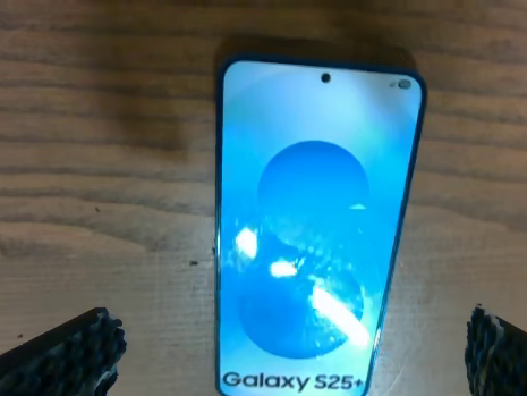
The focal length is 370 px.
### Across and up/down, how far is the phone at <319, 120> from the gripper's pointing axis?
Right by 0.008 metres, up by 0.041 metres

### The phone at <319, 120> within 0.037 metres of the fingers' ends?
No

